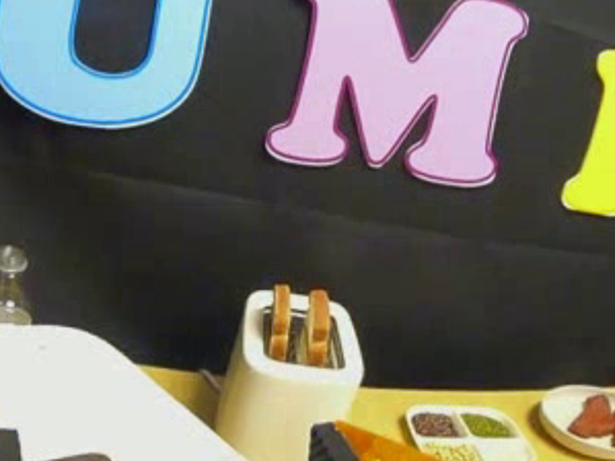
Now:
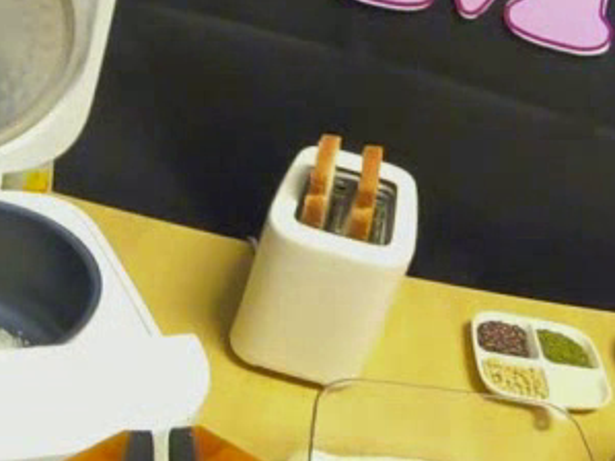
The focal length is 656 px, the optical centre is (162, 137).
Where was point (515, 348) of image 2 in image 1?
[446, 431]
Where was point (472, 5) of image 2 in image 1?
[378, 155]
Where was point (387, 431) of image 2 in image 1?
out of view
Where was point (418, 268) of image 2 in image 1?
[364, 381]
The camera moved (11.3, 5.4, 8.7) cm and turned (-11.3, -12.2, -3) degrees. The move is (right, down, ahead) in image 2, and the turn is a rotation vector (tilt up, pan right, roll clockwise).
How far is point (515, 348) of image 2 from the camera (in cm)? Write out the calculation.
In image 1: (446, 431)
Lens distortion: too large to triangulate
Depth ≈ 57.0 cm
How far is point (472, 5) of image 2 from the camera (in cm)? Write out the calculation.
In image 1: (378, 155)
Lens distortion: too large to triangulate
Depth ≈ 66.4 cm
